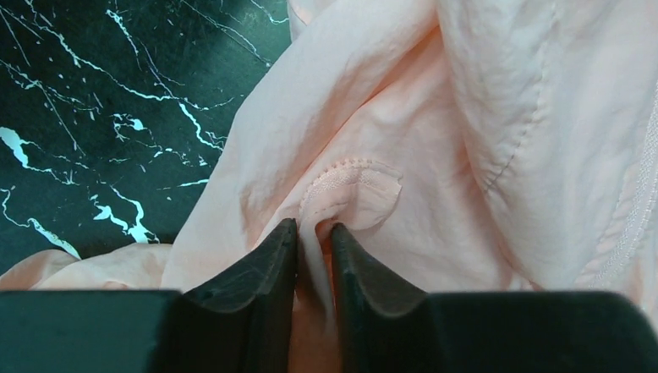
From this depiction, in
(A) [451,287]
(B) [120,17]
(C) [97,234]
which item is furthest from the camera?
(C) [97,234]

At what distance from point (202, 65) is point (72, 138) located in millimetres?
90

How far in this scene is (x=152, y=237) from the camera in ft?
0.67

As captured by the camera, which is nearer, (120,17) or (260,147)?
(260,147)

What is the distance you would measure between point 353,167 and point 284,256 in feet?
0.16

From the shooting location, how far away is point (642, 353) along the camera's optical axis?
0.03 metres

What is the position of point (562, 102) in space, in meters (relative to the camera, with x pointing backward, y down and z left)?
(-0.097, -0.022, -0.061)

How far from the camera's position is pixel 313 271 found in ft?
0.44

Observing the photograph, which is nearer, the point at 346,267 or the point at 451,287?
the point at 346,267

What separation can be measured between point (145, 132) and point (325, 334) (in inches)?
5.58

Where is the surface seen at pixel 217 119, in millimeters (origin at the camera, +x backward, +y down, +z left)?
(-186, -34, 57)

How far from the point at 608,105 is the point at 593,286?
0.06 metres

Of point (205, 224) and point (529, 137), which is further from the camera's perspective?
point (205, 224)

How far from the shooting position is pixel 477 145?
0.10m

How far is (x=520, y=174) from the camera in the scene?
0.10 meters

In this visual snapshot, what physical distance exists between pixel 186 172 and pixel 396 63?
0.417ft

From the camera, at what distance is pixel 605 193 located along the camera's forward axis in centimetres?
11.9

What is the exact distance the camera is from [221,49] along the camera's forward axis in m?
0.18

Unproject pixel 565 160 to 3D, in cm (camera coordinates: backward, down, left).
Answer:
(-10.7, -0.8, -6.9)

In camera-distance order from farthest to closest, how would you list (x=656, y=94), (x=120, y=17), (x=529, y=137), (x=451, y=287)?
(x=120, y=17) > (x=451, y=287) > (x=656, y=94) > (x=529, y=137)

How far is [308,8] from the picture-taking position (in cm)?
14.5

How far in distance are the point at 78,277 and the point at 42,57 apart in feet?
0.40

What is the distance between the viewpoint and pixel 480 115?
96mm
